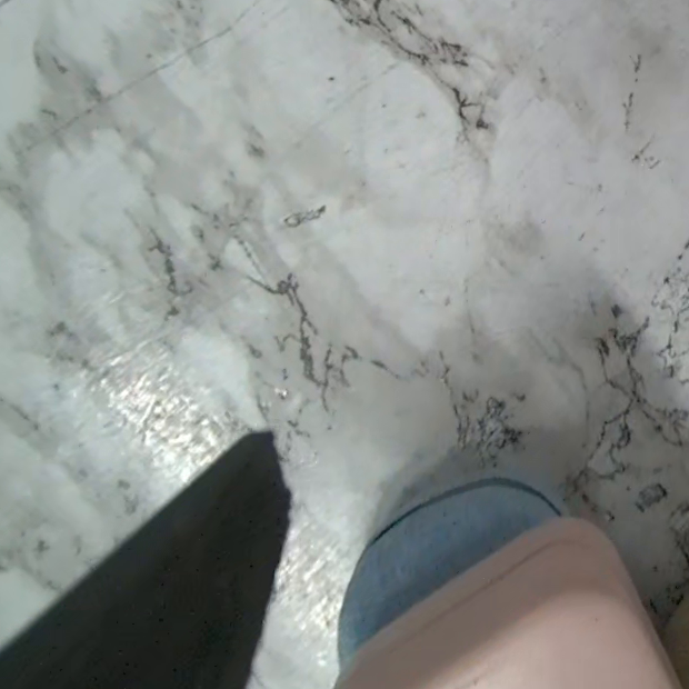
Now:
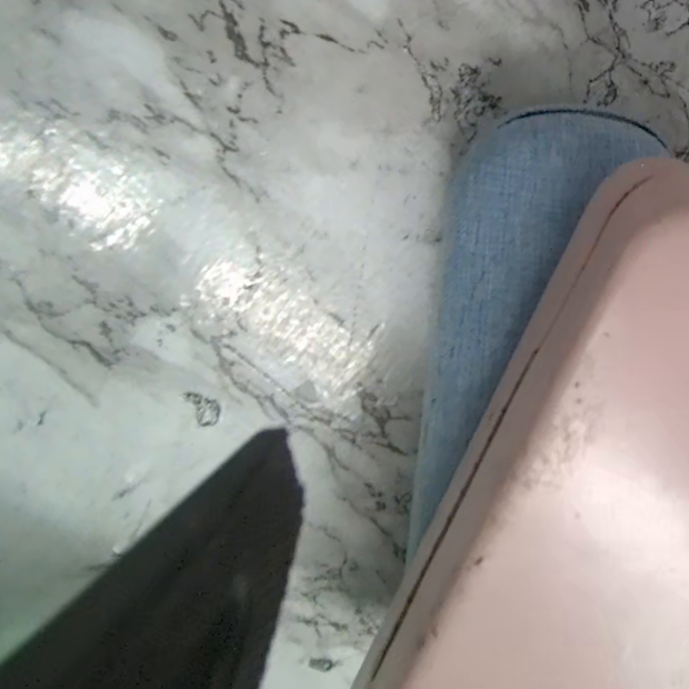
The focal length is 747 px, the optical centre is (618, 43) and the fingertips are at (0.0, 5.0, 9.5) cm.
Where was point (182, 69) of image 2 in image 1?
[260, 383]
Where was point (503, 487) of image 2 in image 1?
out of view
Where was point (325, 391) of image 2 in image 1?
out of view
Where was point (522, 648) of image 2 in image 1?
out of view
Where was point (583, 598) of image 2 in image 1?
out of view
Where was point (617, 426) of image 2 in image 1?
out of view
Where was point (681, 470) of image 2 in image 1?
out of view
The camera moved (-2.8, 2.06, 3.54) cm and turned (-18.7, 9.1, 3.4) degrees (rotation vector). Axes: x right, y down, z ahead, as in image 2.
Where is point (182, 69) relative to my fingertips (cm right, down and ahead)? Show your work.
Match in image 1: (260, 383)
Lens distortion: small, but non-square pixels can throw off triangulation
Estimated depth ~ 16.6 cm
Right of the camera = (x - centre x) * depth / focal length = (182 - 618) * 16.6 / 747 = -9.7 cm
Down from the camera = (y - centre y) * depth / focal length = (69 - 43) * 16.6 / 747 = 0.6 cm
Offset = (right, down, depth) - fingertips = (-9.7, 0.6, 16.6) - (0.0, 5.0, 9.5) = (-9.7, -4.4, 7.1) cm
Would closing now pinch that exact spot? no
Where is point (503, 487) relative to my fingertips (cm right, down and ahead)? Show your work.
Match in image 1: out of view, so can't triangulate
Estimated depth ~ 13.1 cm
Right of the camera ~ -2.0 cm
Down from the camera ~ 7.3 cm
Offset = (right, down, depth) - fingertips = (-2.0, 7.3, 13.1) - (0.0, 5.0, 9.5) = (-2.0, 2.3, 3.6) cm
Would closing now pinch that exact spot? no
